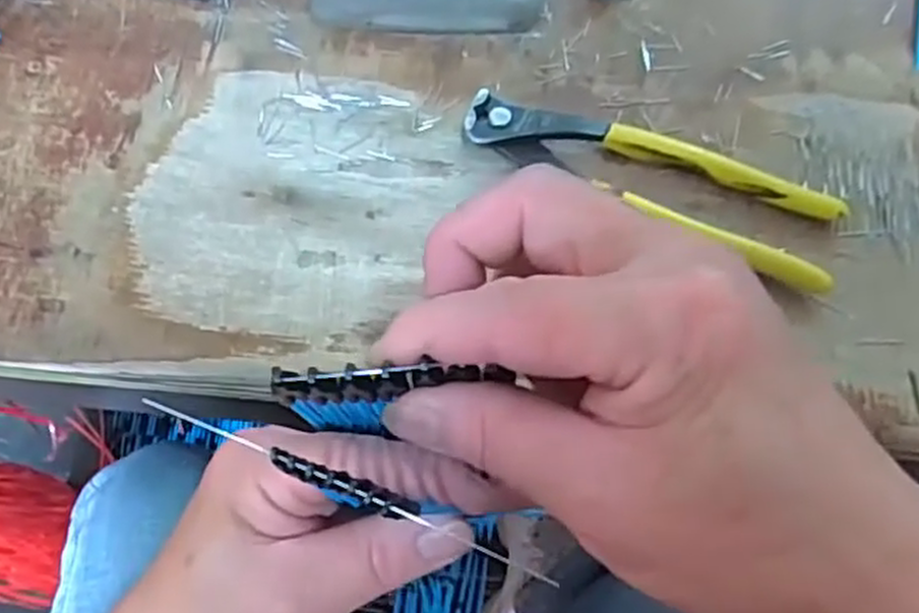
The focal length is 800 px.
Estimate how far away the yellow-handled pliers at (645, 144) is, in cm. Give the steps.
Opposite edges: (462, 134), (829, 275)
True size across the view ~ 17.3 cm
Size in pixels = sqrt((829 - 462)**2 + (275 - 134)**2) = 393 px
Depth = focal length * true size / size in pixels = 800 * 17.3 / 393 = 35.2 cm
